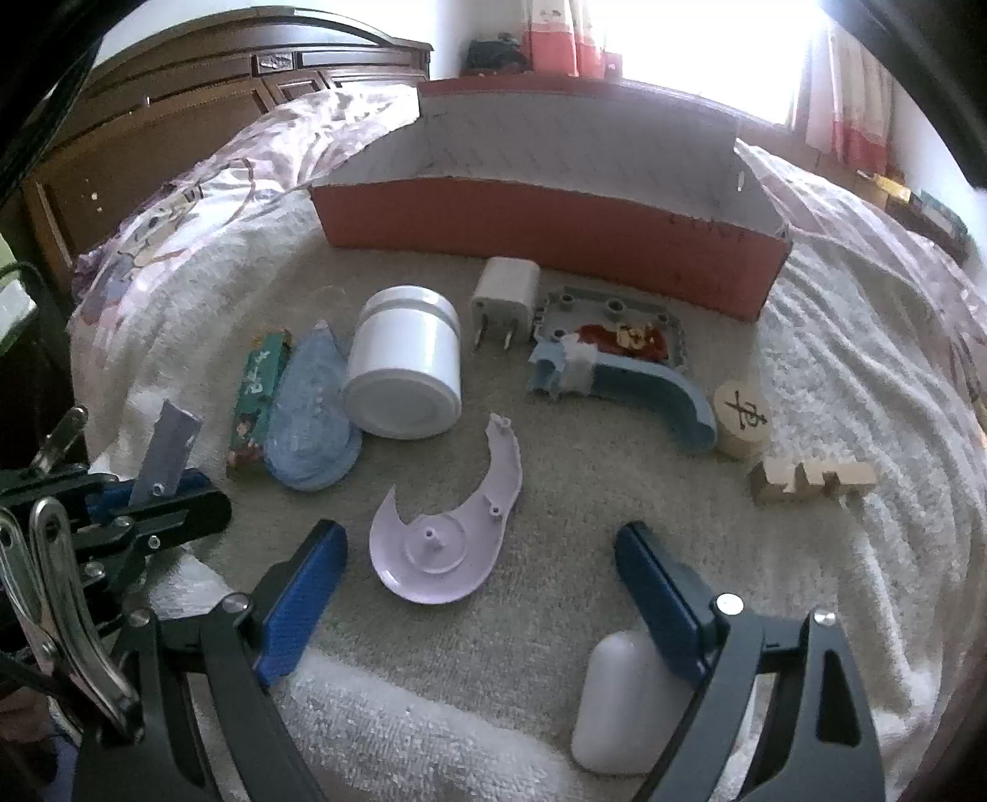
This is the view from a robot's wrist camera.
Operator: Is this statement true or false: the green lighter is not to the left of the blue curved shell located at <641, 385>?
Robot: false
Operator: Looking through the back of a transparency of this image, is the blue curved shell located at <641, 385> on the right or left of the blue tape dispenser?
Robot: left
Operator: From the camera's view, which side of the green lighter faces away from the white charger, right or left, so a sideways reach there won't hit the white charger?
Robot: left
